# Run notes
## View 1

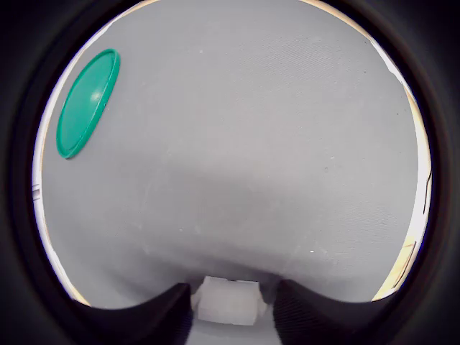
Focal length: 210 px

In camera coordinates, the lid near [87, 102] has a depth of eight centimetres.
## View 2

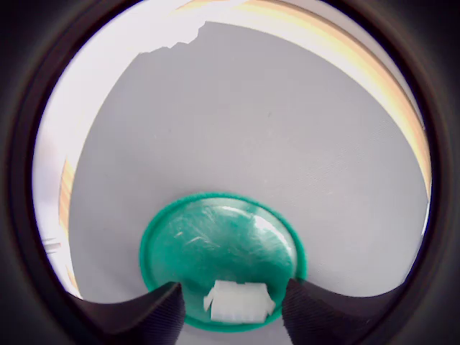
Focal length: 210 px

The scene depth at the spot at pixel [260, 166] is nine centimetres.
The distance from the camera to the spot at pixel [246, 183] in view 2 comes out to nine centimetres.
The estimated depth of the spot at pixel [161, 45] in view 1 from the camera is eight centimetres.
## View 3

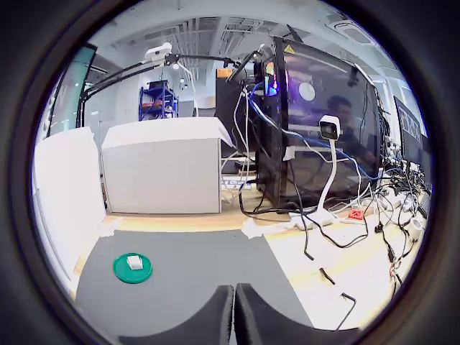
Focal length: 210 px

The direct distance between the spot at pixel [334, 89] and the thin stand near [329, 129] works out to sixteen centimetres.
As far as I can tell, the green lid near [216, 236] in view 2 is nine centimetres from the camera.
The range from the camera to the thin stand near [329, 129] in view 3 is forty centimetres.
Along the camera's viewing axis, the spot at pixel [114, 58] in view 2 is ten centimetres out.
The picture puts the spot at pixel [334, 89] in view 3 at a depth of forty-four centimetres.
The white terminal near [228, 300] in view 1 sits six centimetres from the camera.
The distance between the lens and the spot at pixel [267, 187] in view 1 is eight centimetres.
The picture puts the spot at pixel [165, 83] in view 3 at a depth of three hundred twenty-three centimetres.
